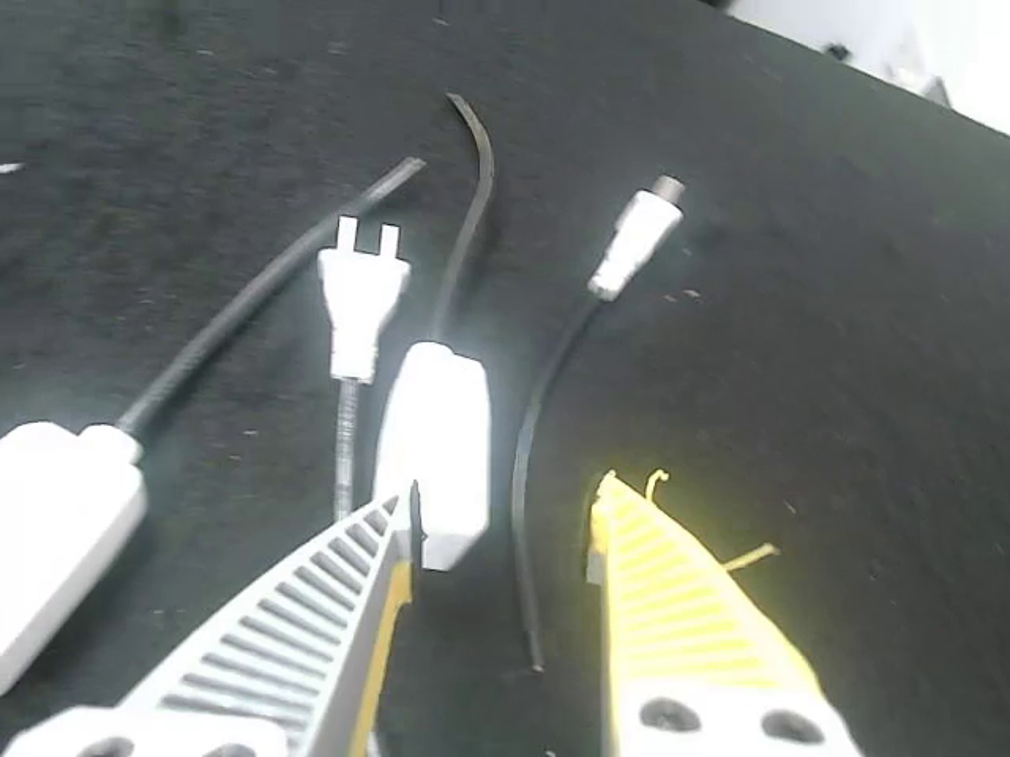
What width must the gripper clear to close on the slim white connector?
(A) 1.2 in
(B) 0.7 in
(C) 4.1 in
(D) 2.3 in
B
Which one's further back, the tabletop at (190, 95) or the two-prong plug?
(A) the two-prong plug
(B) the tabletop
B
